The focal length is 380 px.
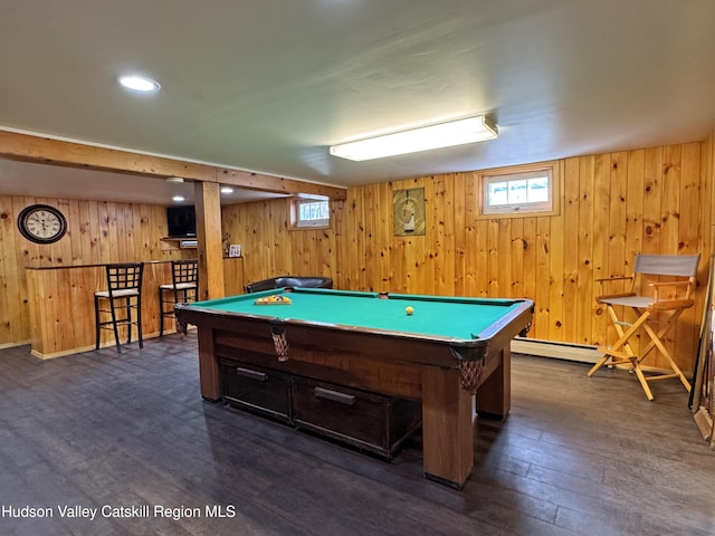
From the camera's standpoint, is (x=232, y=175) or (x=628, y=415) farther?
(x=232, y=175)

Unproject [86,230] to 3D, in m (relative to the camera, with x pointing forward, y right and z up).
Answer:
(6.38, -4.55, 0.63)

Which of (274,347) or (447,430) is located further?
(274,347)

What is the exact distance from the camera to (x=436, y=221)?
4906mm

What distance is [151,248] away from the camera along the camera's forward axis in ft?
24.0

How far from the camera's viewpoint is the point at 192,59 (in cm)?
171

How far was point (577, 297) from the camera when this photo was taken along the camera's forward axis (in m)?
4.07

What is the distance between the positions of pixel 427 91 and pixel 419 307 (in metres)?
1.53

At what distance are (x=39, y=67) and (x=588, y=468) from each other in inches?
136

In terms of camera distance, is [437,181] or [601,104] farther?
[437,181]

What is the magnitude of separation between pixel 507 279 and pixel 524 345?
0.77 meters

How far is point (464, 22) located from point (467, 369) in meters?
1.46

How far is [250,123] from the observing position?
2656mm

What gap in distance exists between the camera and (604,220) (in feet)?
12.7

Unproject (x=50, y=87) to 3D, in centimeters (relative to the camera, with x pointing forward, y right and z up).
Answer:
(196, -158, 93)

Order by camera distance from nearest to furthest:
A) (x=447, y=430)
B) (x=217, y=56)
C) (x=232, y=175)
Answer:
(x=217, y=56) → (x=447, y=430) → (x=232, y=175)

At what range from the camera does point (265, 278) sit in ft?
22.6

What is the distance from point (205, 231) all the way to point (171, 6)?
9.01 ft

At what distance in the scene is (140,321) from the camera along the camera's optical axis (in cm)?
498

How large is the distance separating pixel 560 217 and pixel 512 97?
2260 mm

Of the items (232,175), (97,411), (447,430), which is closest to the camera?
(447,430)

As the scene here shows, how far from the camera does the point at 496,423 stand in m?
2.70

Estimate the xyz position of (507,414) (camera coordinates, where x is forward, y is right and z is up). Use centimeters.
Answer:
(282, 111, -109)
